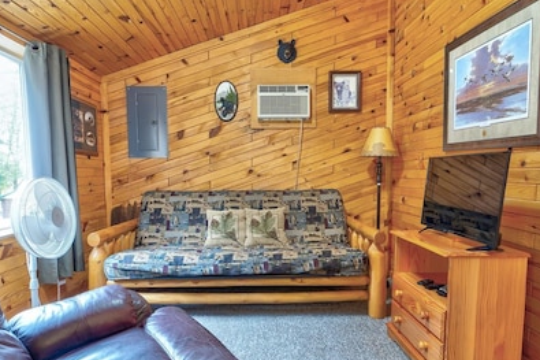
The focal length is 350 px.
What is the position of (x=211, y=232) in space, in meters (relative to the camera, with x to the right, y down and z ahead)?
(-0.52, 0.47, 3.04)

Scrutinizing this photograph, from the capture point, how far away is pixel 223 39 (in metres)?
3.52

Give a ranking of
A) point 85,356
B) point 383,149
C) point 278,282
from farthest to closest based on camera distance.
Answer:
point 383,149 → point 278,282 → point 85,356

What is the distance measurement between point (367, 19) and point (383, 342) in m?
2.93

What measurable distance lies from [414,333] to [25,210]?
2.15 m

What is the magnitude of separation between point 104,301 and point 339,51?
121 inches

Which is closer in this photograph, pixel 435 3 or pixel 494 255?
pixel 494 255

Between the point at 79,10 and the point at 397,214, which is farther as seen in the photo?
the point at 397,214

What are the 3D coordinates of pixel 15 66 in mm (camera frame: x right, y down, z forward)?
(-1898, -836, 2598)

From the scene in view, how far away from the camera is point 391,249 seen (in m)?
3.24

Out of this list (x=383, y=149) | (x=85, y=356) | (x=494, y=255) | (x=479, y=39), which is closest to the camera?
(x=85, y=356)

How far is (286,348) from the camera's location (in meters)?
2.10

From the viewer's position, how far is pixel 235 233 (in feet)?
10.1

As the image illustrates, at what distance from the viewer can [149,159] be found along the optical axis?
11.6 feet

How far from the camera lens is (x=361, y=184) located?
3.54 m

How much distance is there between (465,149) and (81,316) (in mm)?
2350

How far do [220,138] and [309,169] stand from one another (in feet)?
3.11

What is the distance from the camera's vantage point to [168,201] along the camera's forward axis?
3313mm

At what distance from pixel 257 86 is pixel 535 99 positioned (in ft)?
7.61

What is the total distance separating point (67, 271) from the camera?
2575 millimetres

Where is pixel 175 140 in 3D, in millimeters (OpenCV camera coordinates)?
(-959, -389, 3519)

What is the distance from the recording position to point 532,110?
1.75 metres

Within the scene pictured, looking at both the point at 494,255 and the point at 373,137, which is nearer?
the point at 494,255
